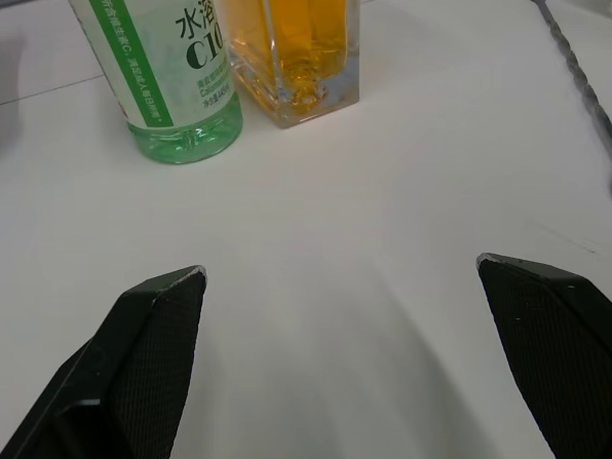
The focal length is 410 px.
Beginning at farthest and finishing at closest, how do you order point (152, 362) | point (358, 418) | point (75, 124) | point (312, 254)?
point (75, 124) > point (312, 254) > point (358, 418) > point (152, 362)

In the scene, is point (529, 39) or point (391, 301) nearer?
point (391, 301)

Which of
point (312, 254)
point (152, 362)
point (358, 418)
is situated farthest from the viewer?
point (312, 254)

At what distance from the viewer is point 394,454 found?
113mm

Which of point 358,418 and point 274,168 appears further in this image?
point 274,168

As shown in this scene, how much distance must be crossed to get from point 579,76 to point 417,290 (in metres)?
0.180

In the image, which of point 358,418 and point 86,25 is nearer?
point 358,418

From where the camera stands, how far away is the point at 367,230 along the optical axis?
170 millimetres

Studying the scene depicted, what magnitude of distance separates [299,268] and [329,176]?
56mm

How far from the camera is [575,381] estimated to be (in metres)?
0.067

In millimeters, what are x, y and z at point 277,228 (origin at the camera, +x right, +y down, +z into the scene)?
(-12, -1, 176)

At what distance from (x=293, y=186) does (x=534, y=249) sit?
10.5 cm

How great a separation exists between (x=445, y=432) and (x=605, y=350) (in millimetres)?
69

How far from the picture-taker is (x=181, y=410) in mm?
81

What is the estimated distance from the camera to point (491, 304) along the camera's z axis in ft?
0.318

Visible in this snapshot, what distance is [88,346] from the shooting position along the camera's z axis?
6.4 cm

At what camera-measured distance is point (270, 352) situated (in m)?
0.136

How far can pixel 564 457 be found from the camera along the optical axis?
0.227 ft

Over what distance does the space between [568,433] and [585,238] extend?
11.3 cm

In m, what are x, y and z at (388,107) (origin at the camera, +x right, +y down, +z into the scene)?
(0.046, -0.069, 0.228)

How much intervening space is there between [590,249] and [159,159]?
20.1 centimetres

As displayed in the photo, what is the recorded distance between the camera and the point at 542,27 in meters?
0.275

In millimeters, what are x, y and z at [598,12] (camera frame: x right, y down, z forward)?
(202, -150, 279)
